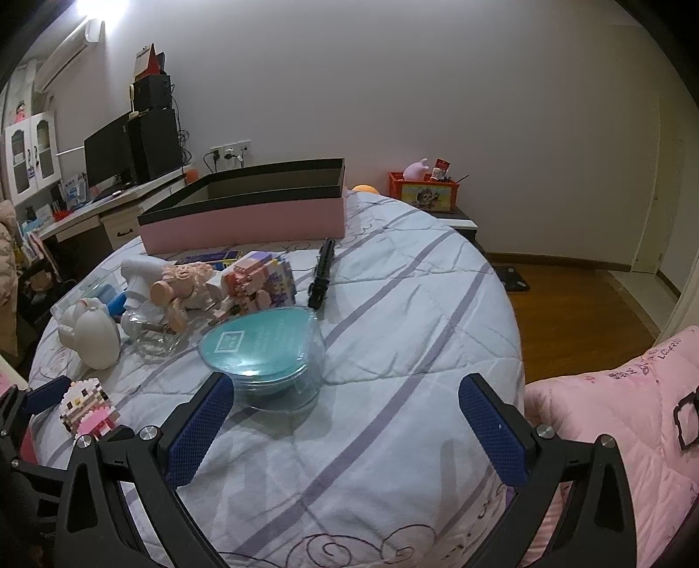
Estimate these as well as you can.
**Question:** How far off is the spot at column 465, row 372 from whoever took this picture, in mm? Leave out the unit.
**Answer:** 145

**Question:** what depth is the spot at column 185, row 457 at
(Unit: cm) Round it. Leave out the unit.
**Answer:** 7

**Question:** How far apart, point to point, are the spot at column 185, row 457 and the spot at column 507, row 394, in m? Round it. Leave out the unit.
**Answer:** 0.17

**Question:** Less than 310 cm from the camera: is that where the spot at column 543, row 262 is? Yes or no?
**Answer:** Yes.

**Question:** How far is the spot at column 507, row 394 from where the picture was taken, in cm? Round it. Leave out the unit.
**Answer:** 13

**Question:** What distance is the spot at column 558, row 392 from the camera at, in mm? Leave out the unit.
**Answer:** 280

